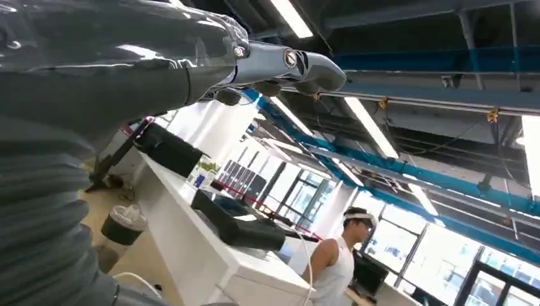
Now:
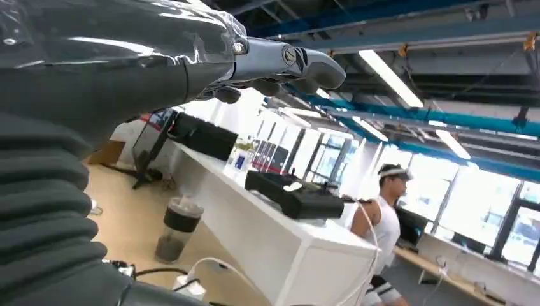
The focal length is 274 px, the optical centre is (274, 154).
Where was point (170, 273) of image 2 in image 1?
hidden
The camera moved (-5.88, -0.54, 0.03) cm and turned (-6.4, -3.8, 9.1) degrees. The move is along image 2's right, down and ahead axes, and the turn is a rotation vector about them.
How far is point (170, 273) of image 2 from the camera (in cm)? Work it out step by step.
In image 1: hidden, so can't triangulate
Depth ≈ 63.0 cm
